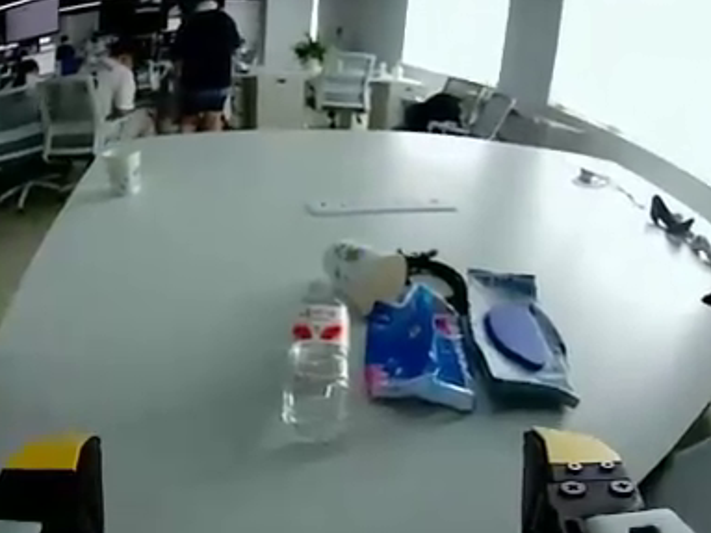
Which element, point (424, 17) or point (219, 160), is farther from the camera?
point (424, 17)

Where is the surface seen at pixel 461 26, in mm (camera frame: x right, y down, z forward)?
(1134, -2362, 3311)

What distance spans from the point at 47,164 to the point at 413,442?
9.526 feet

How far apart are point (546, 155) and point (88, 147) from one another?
2.44m

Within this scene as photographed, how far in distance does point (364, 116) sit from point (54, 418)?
354.3 cm

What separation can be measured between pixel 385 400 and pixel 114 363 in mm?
256

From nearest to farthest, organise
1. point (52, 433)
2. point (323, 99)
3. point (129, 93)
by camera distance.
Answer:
point (52, 433) → point (129, 93) → point (323, 99)

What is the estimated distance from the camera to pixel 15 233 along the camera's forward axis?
68.84 inches

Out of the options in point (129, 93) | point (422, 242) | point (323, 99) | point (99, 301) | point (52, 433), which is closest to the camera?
point (52, 433)

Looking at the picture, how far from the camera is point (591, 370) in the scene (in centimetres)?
39.9

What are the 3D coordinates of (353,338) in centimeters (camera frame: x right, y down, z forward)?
(-0.1, 7.4, 40.0)

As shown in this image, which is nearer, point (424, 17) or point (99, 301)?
point (99, 301)

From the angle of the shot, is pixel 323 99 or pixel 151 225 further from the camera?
pixel 323 99

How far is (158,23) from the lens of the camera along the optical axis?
8.164 feet

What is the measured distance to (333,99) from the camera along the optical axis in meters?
3.19

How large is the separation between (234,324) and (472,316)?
0.854 ft

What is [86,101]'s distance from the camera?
1.76m

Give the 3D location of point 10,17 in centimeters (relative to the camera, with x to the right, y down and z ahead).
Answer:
(-265.5, -206.8, 172.2)

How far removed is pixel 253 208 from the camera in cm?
63.0

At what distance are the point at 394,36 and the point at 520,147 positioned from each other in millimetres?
3637

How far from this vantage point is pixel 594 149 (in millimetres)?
2242

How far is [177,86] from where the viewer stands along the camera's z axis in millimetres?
2011

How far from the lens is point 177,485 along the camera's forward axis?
231mm
